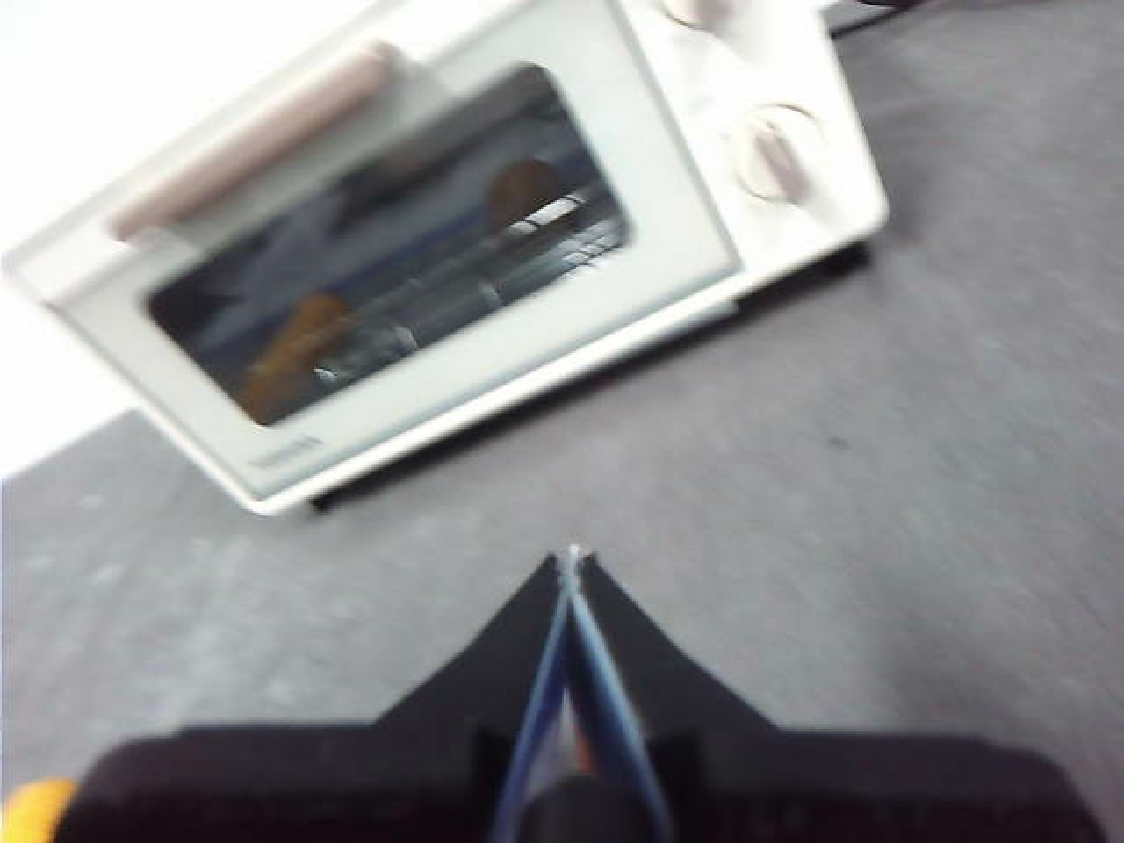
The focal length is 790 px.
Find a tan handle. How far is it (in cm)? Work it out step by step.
Position in the image: (360, 74)
Endpoints: (119, 237), (392, 55)
Apparent size = √((392 − 119)² + (237 − 55)²) = 328 px
True size ≈ 12.9 cm
Depth = focal length × true size ÷ apparent size = 790 × 12.9 ÷ 328 = 31.1 cm
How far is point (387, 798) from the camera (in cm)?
5.2
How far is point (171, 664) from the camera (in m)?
0.422
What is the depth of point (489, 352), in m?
0.382
